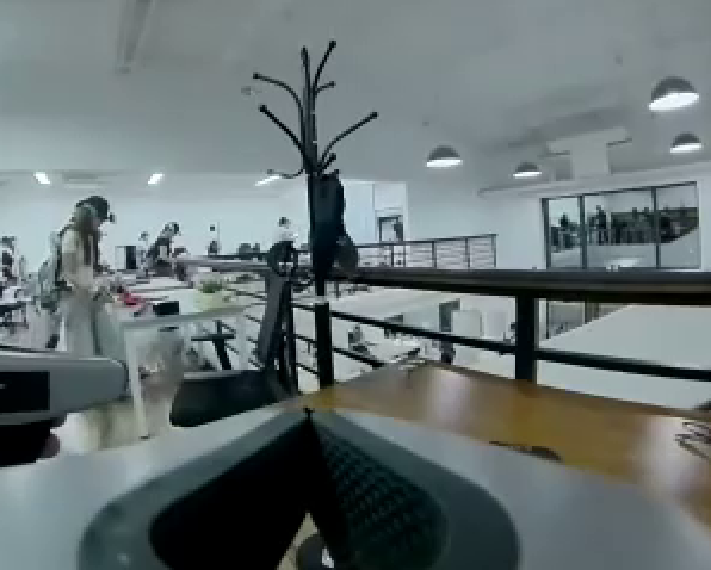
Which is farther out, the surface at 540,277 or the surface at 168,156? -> the surface at 168,156
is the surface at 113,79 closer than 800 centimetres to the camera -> yes
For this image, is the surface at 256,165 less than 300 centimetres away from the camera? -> no
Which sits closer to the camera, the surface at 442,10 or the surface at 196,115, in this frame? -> the surface at 442,10
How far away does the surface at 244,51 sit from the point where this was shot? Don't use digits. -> three hundred sixty-two centimetres
